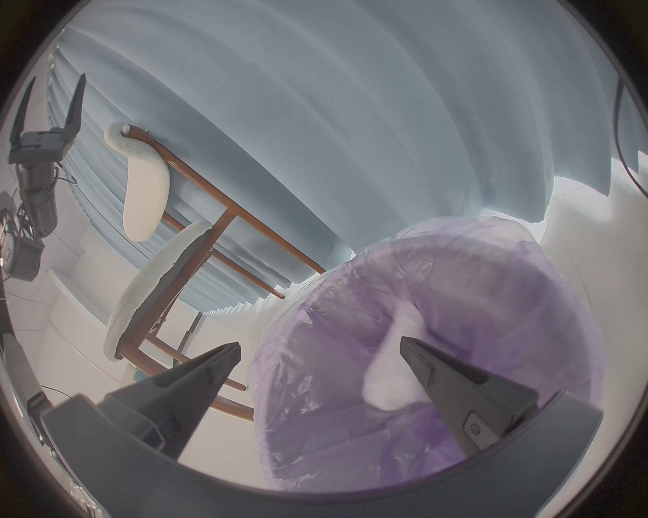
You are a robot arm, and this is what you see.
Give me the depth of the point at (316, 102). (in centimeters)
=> 22.7 centimeters.
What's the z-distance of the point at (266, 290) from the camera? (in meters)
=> 0.757 meters.
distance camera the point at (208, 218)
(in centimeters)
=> 51.2 centimeters.
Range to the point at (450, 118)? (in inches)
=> 7.1 inches.
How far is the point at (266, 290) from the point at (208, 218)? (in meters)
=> 0.392 meters.
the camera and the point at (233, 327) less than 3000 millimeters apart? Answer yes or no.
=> Yes.
